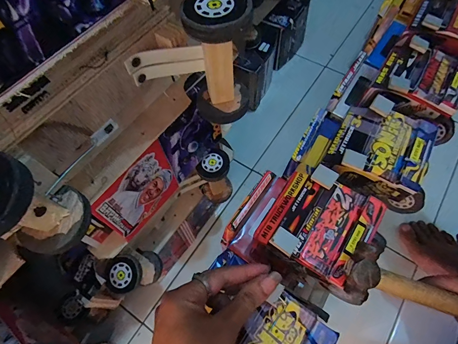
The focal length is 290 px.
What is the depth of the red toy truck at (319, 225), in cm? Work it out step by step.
Endpoints: (226, 226), (380, 278)
Real size: about 18.6 cm
Size in the image = sqrt((380 - 226)^2 + (278 - 226)^2) = 163 px
Distance = focal length * real size / size in the image = 290 * 18.6 / 163 = 33.1 cm
